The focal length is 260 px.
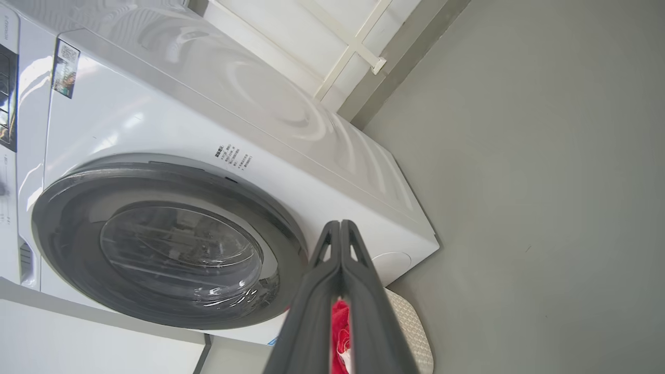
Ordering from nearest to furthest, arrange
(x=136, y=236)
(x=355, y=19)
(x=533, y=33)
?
(x=136, y=236) < (x=533, y=33) < (x=355, y=19)

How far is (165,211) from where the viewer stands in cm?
47.0

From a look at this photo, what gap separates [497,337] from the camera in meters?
0.426

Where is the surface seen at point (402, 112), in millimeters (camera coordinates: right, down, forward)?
(285, -386, 1026)

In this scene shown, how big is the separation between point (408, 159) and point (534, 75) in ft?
1.261

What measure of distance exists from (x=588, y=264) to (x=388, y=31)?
125.2cm

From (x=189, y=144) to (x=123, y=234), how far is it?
26.5 centimetres

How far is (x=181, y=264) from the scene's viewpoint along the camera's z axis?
1.957ft

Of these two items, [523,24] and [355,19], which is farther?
[355,19]

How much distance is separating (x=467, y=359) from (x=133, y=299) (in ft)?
2.348

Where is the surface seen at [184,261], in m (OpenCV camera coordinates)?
(-0.346, 0.124, 0.592)

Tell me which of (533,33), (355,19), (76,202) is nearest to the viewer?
(76,202)

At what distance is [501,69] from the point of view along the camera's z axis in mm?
677

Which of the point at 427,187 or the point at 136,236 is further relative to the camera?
the point at 427,187

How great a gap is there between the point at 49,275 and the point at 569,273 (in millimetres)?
1012

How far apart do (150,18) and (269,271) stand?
0.537 meters

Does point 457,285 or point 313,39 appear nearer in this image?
point 457,285

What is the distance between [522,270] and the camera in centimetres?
44.0

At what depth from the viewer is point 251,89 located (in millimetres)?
515

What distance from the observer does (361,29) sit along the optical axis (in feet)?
3.670

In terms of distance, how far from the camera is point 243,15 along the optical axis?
1070 mm

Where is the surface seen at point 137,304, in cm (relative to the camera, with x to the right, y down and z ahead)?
(-45.4, 22.4, 57.9)

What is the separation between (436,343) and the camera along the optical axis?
51.3 centimetres
